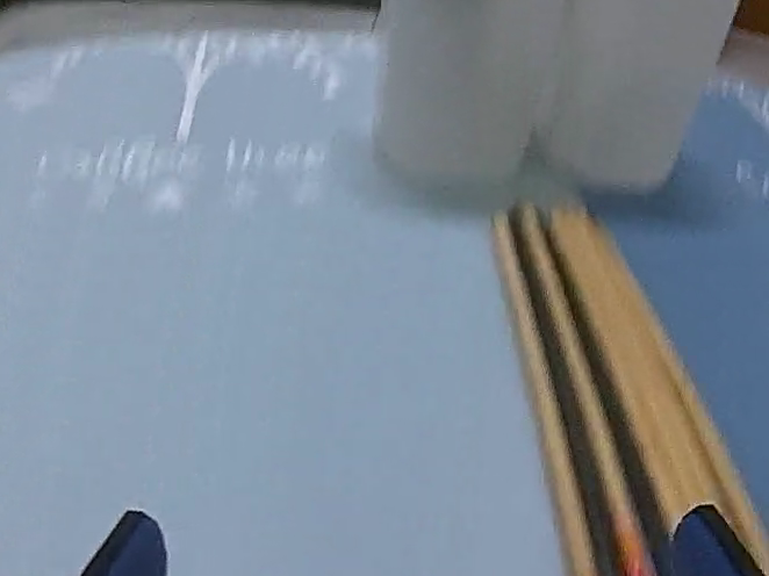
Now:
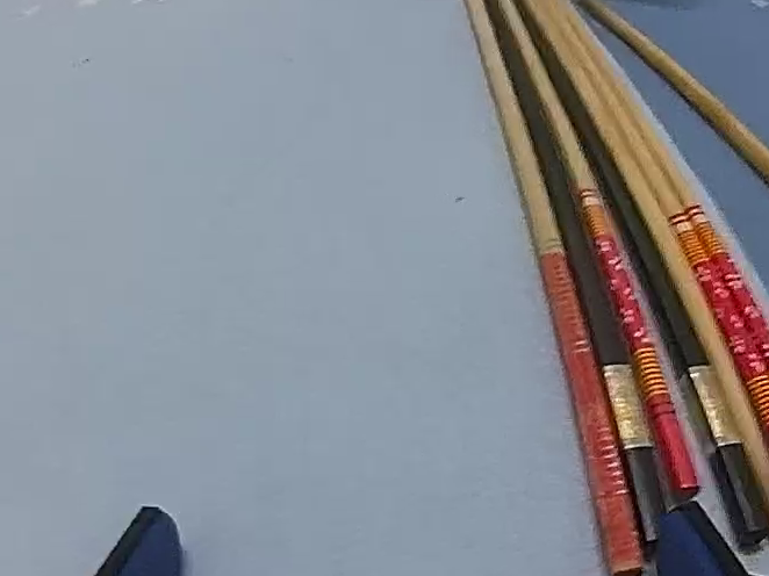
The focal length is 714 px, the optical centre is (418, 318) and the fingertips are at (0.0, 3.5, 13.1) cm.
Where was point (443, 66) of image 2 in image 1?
[470, 310]
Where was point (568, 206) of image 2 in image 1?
[594, 489]
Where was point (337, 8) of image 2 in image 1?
[360, 234]
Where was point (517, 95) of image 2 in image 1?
[546, 357]
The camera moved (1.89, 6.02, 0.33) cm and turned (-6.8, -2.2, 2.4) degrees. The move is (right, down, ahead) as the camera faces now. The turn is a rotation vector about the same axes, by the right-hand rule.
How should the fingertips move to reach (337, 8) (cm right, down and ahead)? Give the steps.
In image 1: (360, 234)
Lens distortion: too large to triangulate
Estimated depth ~ 25.5 cm
Right of the camera ~ -3.1 cm
Down from the camera ~ -11.9 cm
Offset = (right, down, depth) - fingertips = (-3.1, -11.9, 25.5) - (0.0, 3.5, 13.1) = (-3.1, -15.4, 12.4) cm
Would the fingertips close on that exact spot? no
